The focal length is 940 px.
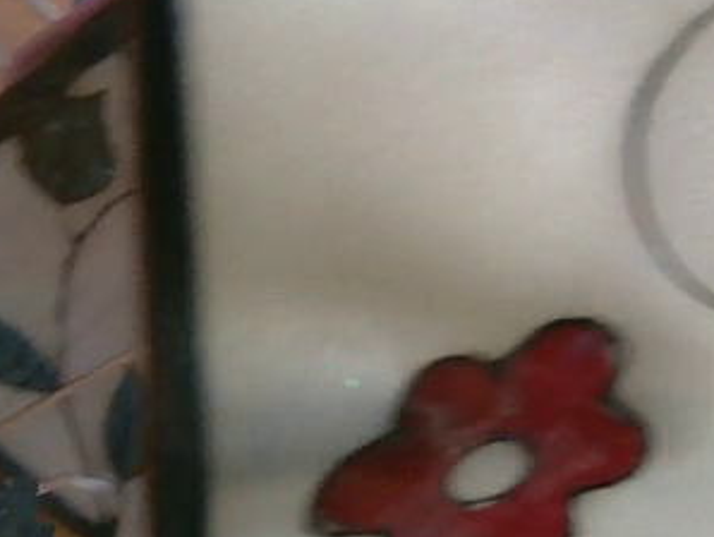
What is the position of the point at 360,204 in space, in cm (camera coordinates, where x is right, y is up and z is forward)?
(0.0, 0.6, 8.3)

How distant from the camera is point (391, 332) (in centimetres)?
9.1

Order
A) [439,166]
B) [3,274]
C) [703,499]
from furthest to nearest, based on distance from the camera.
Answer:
[3,274] > [703,499] > [439,166]

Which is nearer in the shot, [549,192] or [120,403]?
[549,192]

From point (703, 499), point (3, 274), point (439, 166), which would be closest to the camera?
point (439, 166)

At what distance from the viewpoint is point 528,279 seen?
90 mm

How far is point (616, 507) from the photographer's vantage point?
0.364ft

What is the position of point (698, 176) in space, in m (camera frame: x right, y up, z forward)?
(0.032, 0.009, 0.085)

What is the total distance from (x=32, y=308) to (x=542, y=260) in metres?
0.149

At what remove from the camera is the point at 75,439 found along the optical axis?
22.6cm

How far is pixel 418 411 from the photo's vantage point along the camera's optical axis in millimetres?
97

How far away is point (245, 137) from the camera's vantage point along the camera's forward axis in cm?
7.8

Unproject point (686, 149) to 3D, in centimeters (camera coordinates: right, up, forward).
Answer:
(3.0, 1.1, 8.3)

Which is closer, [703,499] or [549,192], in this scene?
[549,192]

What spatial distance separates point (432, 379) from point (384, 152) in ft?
0.086

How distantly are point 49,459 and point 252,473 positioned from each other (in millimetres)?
147

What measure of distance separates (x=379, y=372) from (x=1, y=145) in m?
0.119

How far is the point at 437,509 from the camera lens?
0.344 feet

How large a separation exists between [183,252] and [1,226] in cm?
12.6

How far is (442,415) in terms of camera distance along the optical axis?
0.098 metres

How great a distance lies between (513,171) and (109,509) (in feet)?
0.598

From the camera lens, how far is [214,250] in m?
0.083
